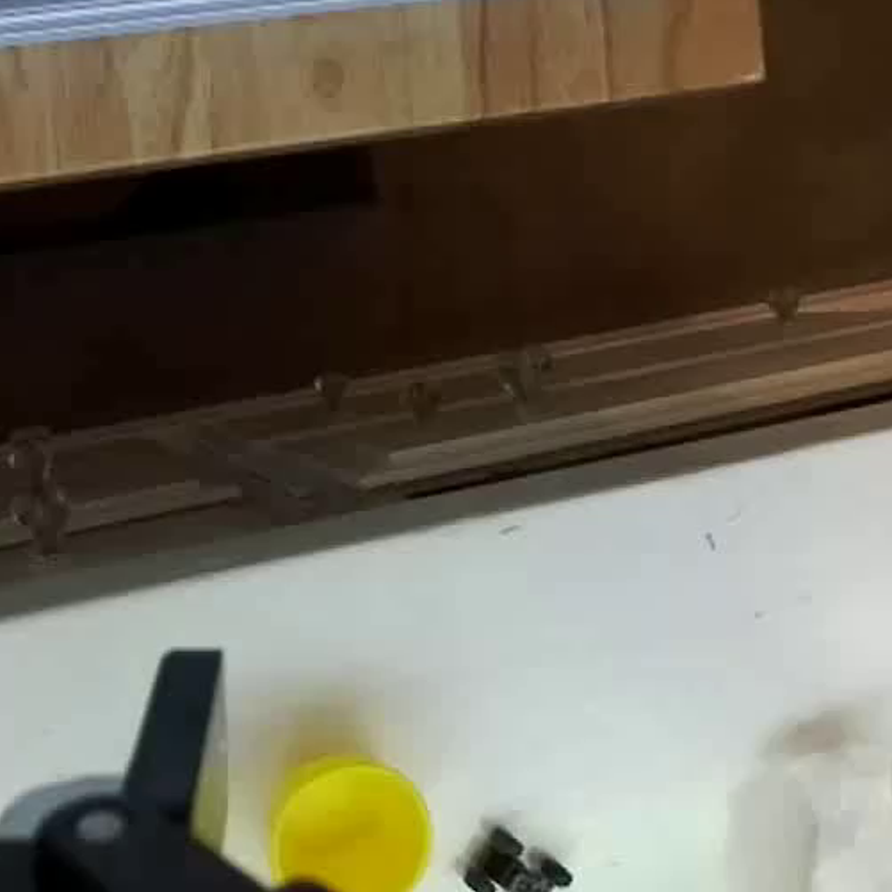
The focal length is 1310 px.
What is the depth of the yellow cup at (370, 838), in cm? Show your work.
True size ~ 5.6 cm
Endpoints: (278, 805), (425, 858)
Size in pixels = sqrt((425 - 278)**2 + (858 - 805)**2) = 156 px
Depth = focal length * true size / size in pixels = 1310 * 5.6 / 156 = 47.0 cm
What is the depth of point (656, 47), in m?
0.574
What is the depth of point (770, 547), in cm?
51.7
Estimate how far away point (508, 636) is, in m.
0.495
